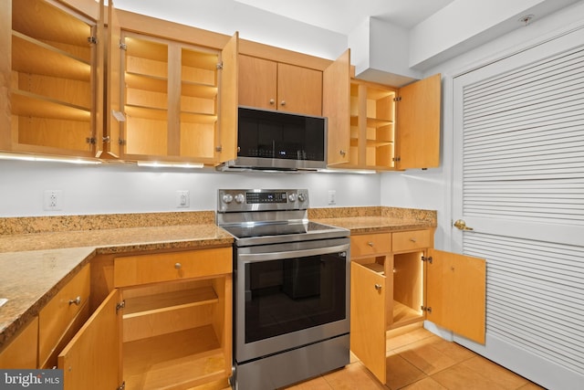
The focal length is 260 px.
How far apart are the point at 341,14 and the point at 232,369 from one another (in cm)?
265

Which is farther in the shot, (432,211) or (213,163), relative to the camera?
(432,211)

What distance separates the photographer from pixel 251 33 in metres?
2.09

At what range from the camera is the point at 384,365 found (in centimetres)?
150

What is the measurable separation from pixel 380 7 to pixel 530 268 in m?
2.11

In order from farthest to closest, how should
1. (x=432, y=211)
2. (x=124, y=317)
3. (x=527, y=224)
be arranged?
(x=432, y=211)
(x=527, y=224)
(x=124, y=317)

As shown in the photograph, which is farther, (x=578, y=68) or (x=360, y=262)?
(x=360, y=262)

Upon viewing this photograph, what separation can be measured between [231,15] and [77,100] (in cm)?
123

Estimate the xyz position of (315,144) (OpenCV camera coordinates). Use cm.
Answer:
(18, -39, 205)

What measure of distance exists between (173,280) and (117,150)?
2.72 feet

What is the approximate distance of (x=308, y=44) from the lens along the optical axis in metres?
2.31

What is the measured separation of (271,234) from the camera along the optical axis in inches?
67.1

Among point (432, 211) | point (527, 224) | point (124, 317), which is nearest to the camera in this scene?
point (124, 317)

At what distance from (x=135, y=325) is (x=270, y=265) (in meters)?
1.03

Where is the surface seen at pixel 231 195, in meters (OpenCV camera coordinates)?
(-0.47, 0.00, 2.05)

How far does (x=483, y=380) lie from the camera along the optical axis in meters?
1.71

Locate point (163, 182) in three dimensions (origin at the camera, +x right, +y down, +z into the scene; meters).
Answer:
(-0.94, -0.09, 1.93)

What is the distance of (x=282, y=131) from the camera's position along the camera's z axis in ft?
6.29

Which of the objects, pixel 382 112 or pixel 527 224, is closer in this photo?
pixel 527 224

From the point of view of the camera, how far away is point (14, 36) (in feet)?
3.92

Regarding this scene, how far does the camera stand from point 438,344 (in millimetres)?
2107

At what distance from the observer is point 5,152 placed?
1216 mm

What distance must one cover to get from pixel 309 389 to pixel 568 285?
1649mm
